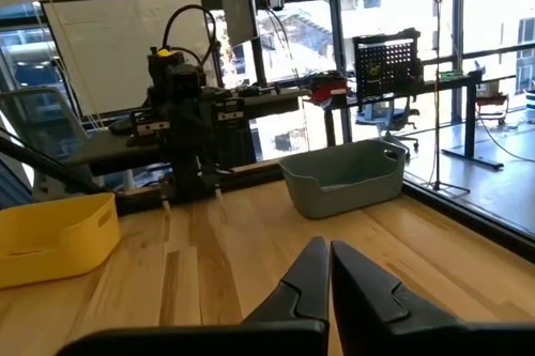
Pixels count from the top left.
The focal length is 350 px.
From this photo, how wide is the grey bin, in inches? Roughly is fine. 8
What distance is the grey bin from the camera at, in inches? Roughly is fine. 21
